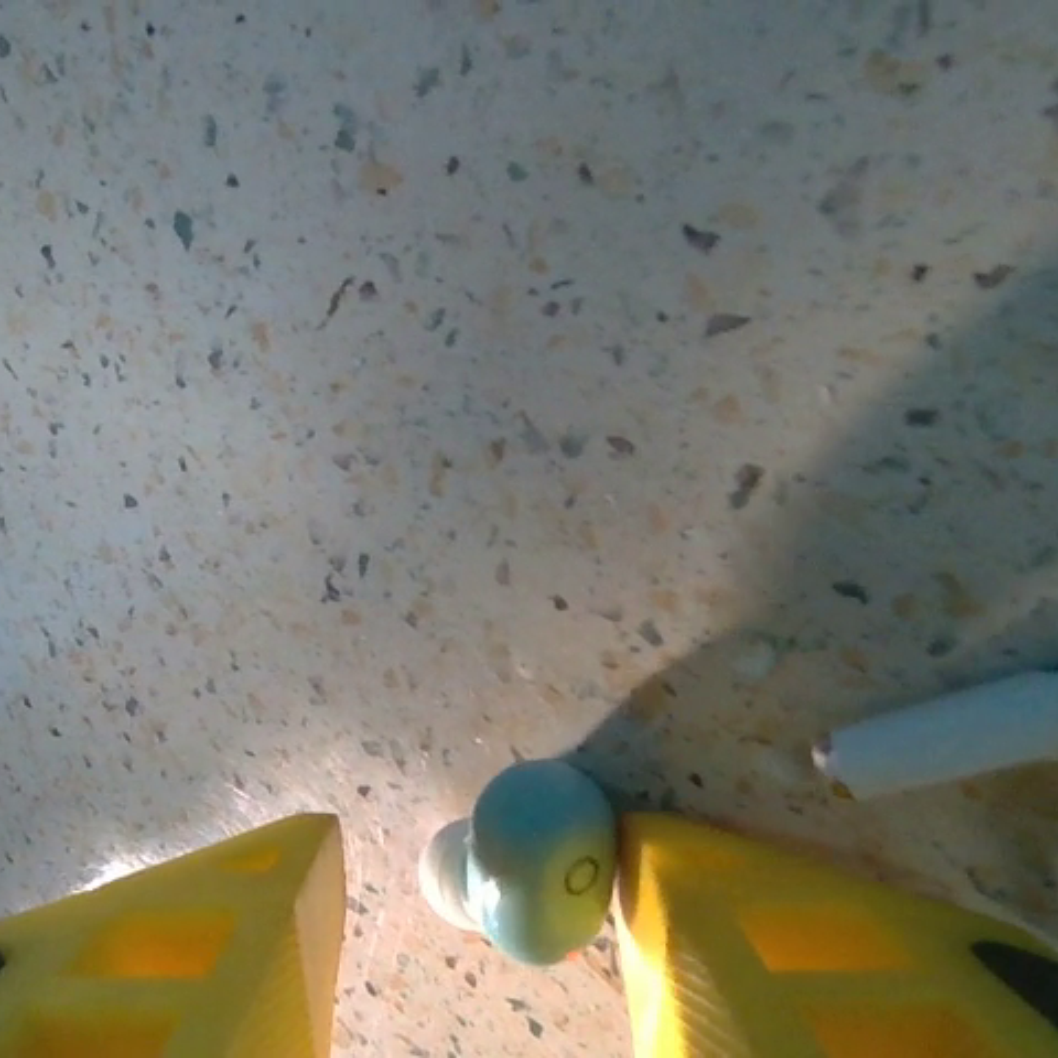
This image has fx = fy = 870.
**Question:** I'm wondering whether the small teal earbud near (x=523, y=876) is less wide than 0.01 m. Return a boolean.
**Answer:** False

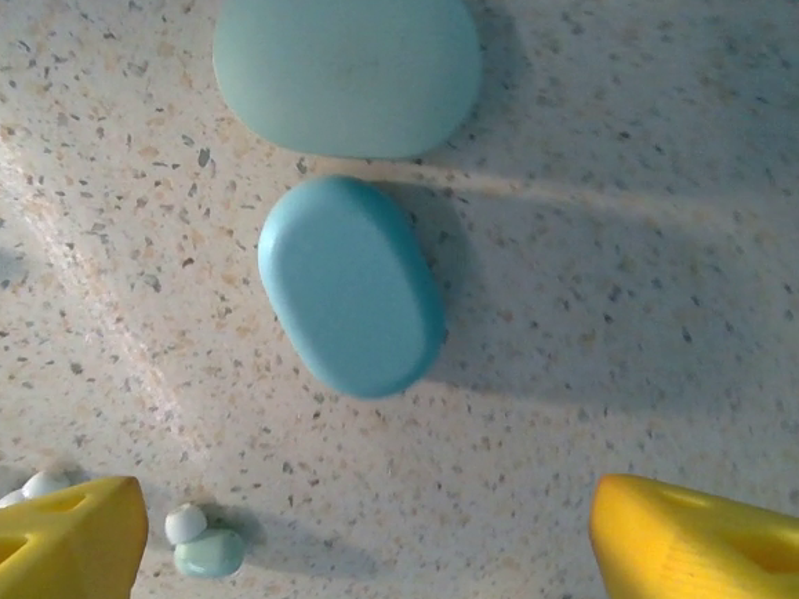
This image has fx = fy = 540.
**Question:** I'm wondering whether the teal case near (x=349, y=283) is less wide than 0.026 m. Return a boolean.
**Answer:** False

